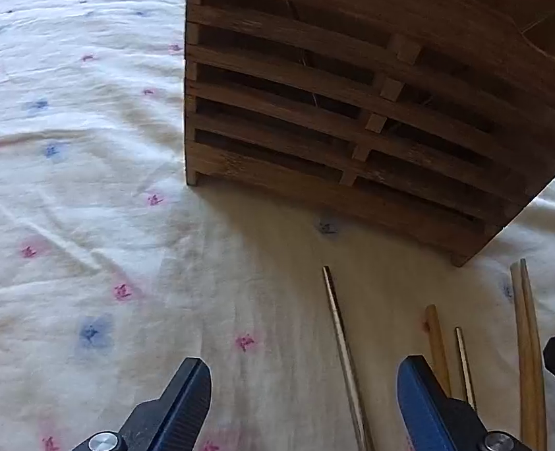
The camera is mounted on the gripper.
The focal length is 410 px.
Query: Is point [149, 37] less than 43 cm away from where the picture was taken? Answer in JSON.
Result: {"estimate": true}
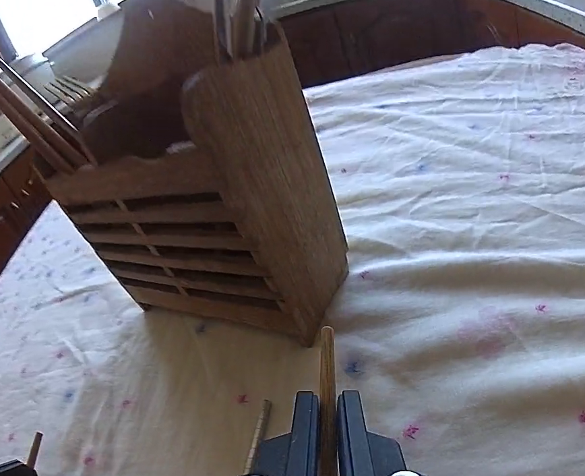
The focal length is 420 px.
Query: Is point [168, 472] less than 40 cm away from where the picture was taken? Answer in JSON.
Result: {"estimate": true}
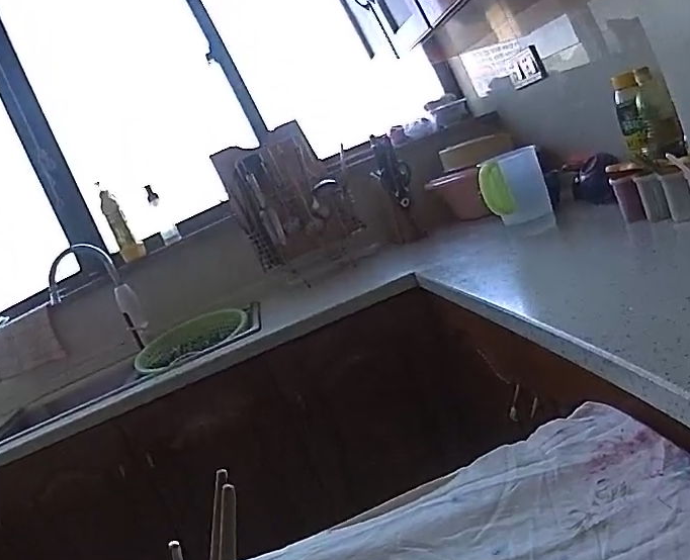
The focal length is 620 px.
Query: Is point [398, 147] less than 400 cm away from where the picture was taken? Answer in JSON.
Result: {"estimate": true}
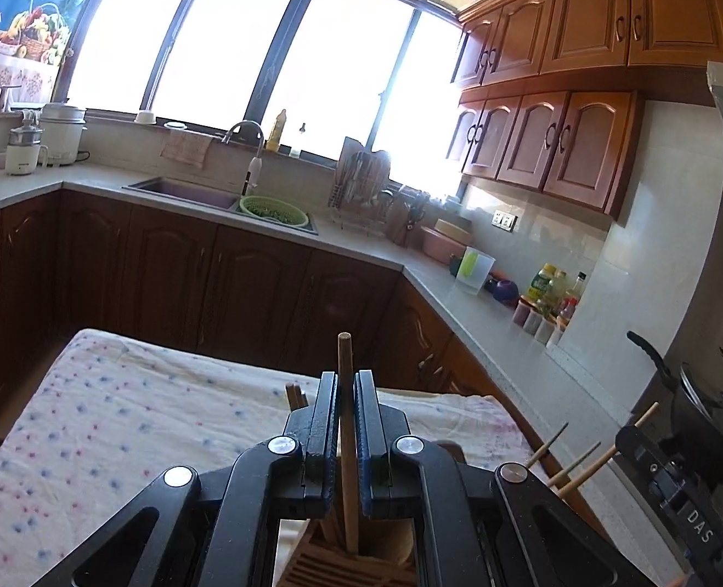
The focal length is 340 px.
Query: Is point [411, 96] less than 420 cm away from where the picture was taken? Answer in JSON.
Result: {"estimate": true}
